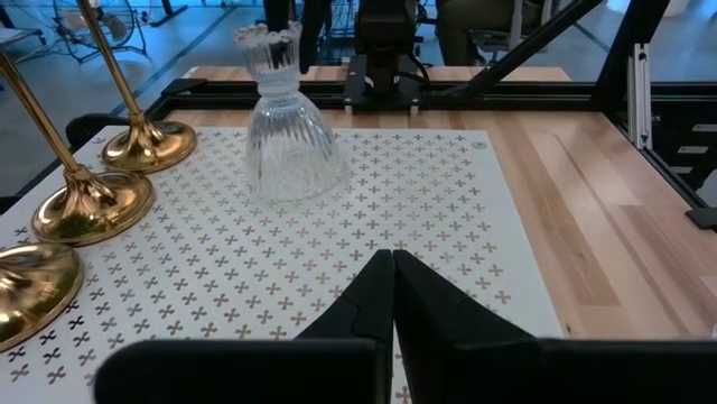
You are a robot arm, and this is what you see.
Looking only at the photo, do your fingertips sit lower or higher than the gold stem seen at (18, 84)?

Lower

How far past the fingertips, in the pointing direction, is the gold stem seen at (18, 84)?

Around 3.5 inches

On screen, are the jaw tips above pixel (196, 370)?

Yes

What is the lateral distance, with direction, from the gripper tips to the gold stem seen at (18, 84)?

7.0 inches to the left

